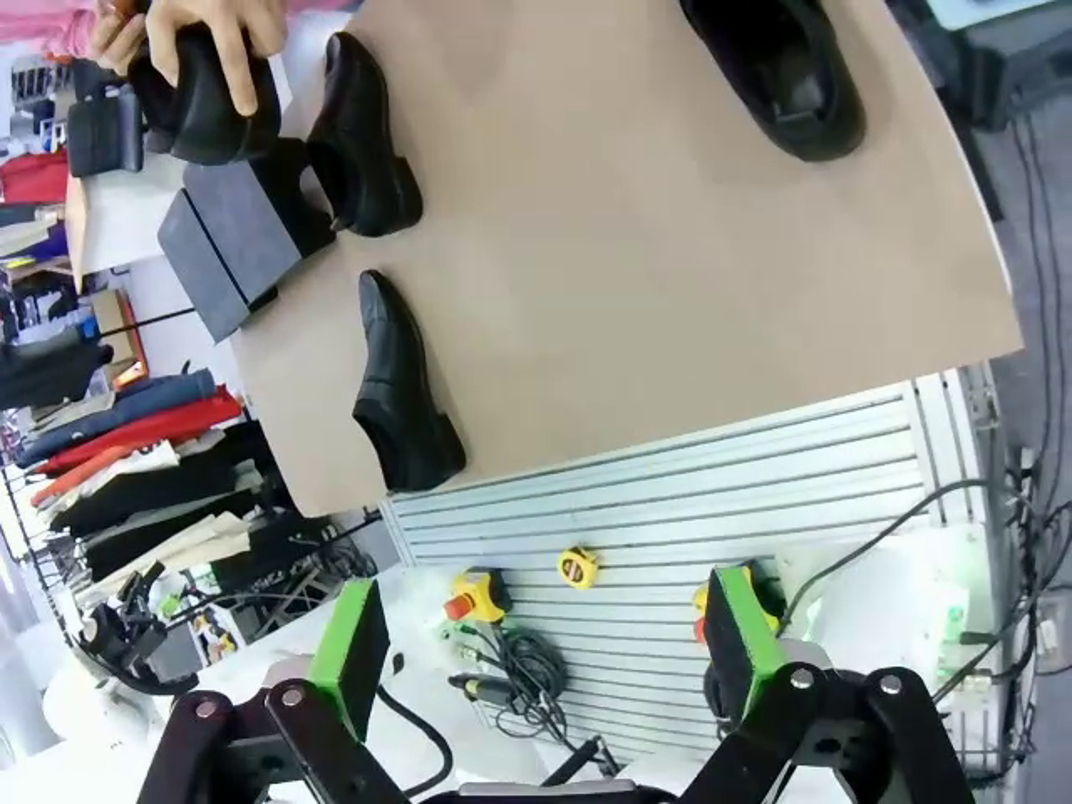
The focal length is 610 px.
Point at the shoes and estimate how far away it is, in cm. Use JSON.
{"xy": [404, 394], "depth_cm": 67.9}
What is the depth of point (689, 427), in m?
0.515
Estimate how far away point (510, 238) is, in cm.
57.7
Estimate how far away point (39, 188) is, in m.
2.733
